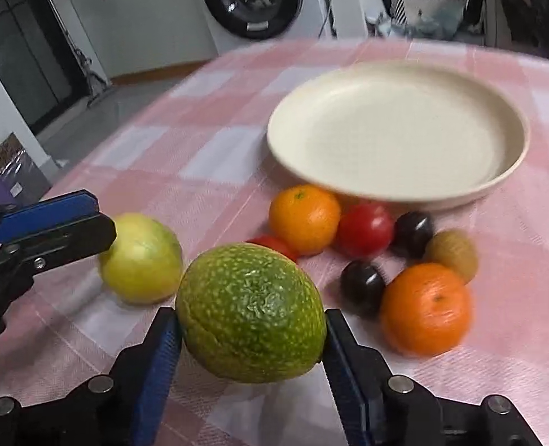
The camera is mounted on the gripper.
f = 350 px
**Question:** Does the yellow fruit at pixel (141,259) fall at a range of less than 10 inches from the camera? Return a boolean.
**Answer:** True

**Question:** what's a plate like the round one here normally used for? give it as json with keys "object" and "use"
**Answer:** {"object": "plate", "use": "holding or serving food"}

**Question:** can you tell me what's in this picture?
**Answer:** a dark gripper is around a green fruit on a pink and white checked cloth, with other colorful round fruits and an empty cream plate nearby.

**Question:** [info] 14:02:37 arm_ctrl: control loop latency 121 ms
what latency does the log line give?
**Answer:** the log gives a control loop latency of 121 ms.

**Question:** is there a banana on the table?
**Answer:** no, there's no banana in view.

